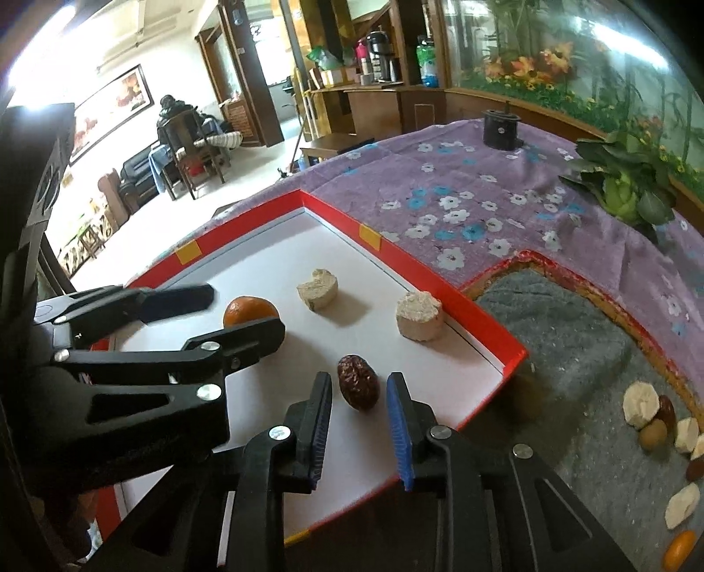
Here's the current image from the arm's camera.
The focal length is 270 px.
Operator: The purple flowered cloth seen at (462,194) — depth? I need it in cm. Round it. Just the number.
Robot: 26
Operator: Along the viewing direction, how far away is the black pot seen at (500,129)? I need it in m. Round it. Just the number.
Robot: 0.31
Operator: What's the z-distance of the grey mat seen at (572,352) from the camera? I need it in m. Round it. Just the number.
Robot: 0.13
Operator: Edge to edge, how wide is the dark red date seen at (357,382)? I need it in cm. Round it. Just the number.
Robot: 2
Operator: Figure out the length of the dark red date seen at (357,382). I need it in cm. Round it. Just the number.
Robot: 3
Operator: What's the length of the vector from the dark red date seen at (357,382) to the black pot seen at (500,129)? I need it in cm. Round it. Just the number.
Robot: 44
